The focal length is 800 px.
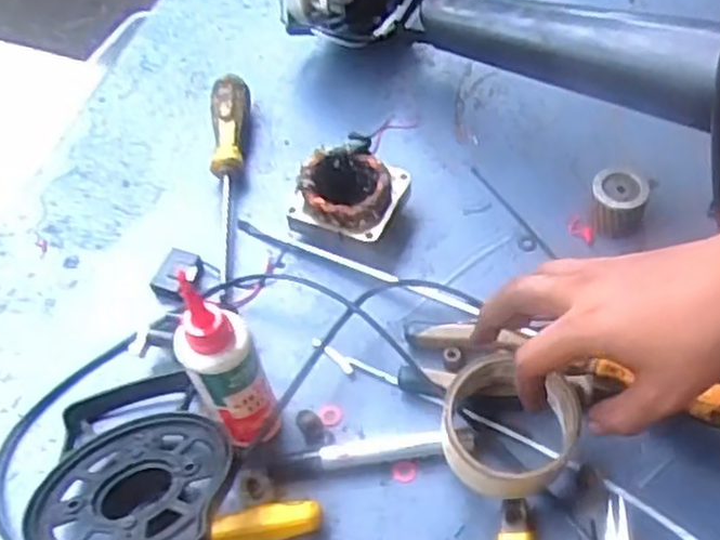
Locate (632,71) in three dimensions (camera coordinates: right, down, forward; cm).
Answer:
(19.7, -14.2, 57.2)

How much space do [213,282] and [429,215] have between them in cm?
17.5

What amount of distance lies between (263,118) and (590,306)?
414mm

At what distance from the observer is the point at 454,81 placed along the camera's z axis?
0.76m

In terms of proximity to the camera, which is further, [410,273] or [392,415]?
[410,273]

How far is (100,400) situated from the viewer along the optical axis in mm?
561

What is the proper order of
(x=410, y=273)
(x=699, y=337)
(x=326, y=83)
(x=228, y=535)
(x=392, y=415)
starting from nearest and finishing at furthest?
(x=699, y=337) < (x=228, y=535) < (x=392, y=415) < (x=410, y=273) < (x=326, y=83)

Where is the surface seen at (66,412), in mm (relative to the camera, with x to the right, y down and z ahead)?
(-190, 97, 558)

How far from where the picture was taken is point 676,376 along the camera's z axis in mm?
385

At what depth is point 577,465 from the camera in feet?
1.65

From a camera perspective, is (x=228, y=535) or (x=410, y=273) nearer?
(x=228, y=535)

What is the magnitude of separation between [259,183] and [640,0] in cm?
43.7

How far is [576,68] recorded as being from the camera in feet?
1.95

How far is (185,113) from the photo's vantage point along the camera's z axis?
751 mm

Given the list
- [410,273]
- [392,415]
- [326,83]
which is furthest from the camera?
[326,83]

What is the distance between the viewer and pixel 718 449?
514 millimetres

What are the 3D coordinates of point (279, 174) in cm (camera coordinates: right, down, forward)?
(-6.3, -7.7, 69.9)

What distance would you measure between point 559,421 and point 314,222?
0.24m

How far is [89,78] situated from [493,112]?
158.6 centimetres

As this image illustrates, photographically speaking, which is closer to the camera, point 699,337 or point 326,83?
point 699,337

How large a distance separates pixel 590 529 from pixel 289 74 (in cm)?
50.3

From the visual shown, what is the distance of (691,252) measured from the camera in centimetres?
40.2

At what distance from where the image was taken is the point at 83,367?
590 mm
